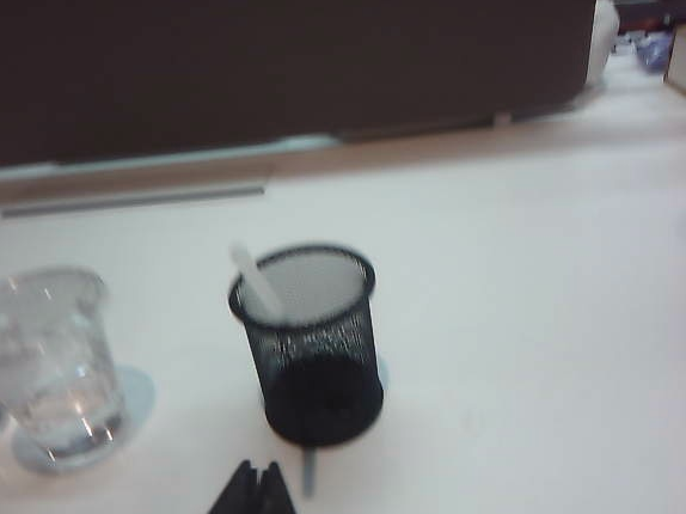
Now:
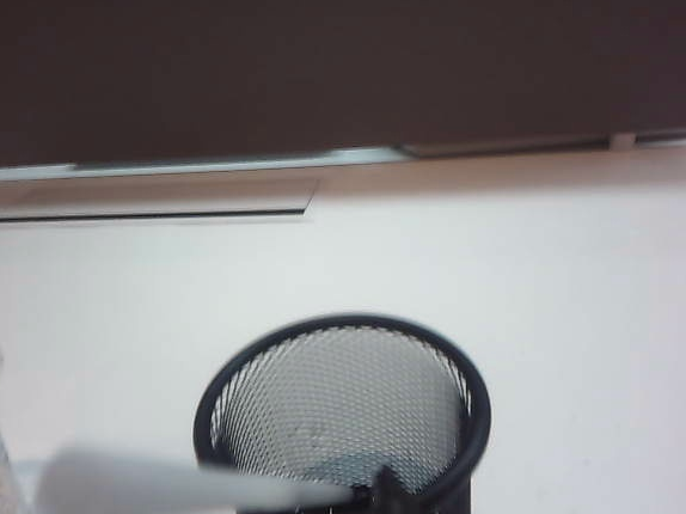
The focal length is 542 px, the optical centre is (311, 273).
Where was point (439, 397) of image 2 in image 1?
[354, 284]
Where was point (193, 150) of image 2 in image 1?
[166, 144]
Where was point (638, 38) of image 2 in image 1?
[506, 43]
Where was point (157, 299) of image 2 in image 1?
[162, 262]
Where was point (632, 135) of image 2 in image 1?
[509, 114]
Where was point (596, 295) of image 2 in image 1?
[469, 234]
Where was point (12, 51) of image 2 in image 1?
[6, 70]
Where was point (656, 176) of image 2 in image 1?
[523, 147]
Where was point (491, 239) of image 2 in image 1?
[403, 201]
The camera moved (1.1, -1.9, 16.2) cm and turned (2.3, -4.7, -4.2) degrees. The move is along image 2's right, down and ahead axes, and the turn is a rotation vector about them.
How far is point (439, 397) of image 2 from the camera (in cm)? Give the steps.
Match in image 1: (354, 284)
Lens distortion: small
With the camera's turn undone = (354, 284) rotated by (-2.3, 4.7, 4.2) degrees = (397, 311)
Shift in y = 311 − 397 = -86 px
Pixels from centre = 311 − 273 = 38 px
Depth = (focal length × move down − pixels from centre × move ahead) ÷ shift = (542 × (-1.9) − 38 × 16.2) ÷ (-86) = (-1029.8 − 615.6) ÷ (-86) = -1645.4 ÷ (-86) = 19.1 cm
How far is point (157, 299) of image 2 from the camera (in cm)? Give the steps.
Match in image 1: (162, 262)
Lens distortion: small
With the camera's turn undone = (162, 262) rotated by (-2.3, 4.7, 4.2) degrees = (209, 275)
Shift in x = 209 − 157 = 52 px
Pixels from centre = 209 − 311 = -102 px
Depth = (focal length × move right − pixels from centre × move ahead) ÷ shift = (542 × 1.1 − (-102) × 16.2) ÷ 52 = (596.2 − (-1652.4)) ÷ 52 = 2248.6 ÷ 52 = 43.2 cm
